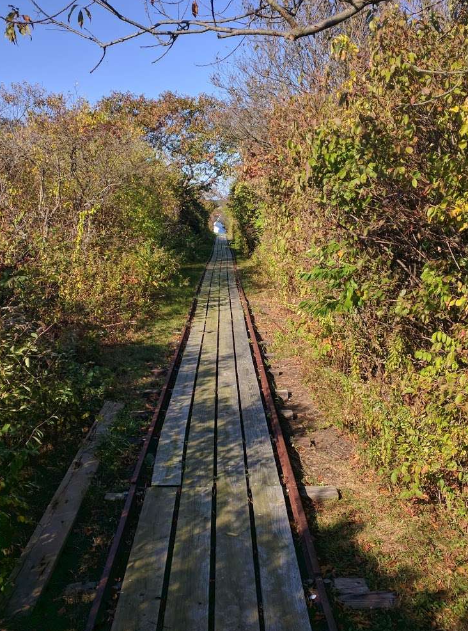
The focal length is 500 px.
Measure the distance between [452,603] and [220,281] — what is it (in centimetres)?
1530

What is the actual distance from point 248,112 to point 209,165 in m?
13.5

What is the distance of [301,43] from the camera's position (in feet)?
39.5

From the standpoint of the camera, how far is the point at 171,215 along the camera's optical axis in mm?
19840

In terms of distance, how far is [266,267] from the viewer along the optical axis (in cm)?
1713

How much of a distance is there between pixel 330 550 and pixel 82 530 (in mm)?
2178

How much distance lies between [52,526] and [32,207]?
7.94 metres

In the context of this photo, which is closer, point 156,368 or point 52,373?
point 52,373

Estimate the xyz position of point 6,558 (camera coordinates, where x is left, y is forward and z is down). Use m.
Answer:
(1.70, 3.77, 1.80)

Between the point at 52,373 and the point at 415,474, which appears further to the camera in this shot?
the point at 52,373

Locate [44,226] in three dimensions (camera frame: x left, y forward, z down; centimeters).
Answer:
(340, 882, -160)

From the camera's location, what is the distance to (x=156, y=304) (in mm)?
13477

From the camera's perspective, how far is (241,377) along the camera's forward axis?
8239mm

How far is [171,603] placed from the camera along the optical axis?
11.8 feet

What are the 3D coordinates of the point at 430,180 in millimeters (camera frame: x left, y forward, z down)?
(-1594, 4021, -1102)

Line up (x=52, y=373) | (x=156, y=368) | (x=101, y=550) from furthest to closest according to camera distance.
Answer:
(x=156, y=368)
(x=52, y=373)
(x=101, y=550)

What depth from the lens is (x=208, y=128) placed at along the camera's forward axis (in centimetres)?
2860

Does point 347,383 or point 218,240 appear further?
point 218,240

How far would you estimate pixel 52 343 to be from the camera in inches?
249

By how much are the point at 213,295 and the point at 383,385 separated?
1043cm

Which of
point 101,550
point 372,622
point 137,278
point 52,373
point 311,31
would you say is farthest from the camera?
point 137,278

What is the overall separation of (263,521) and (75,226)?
311 inches

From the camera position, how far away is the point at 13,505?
462 cm
